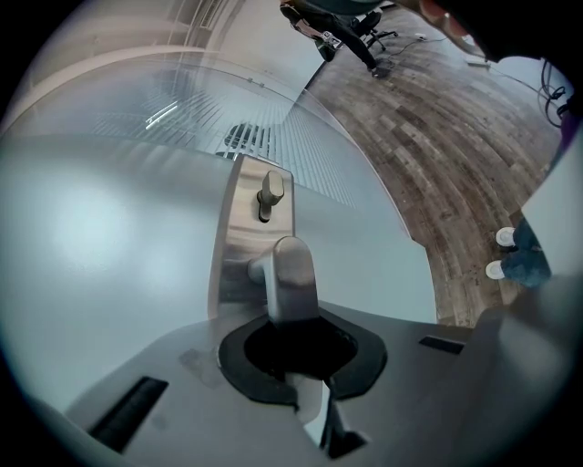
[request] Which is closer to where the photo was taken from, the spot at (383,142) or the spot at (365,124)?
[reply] spot at (383,142)
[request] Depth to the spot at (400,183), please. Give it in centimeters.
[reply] 86.6
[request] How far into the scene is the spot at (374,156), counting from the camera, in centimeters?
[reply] 108.0
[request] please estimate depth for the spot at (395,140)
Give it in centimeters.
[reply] 89.9
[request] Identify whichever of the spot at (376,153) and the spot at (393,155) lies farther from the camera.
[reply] spot at (376,153)
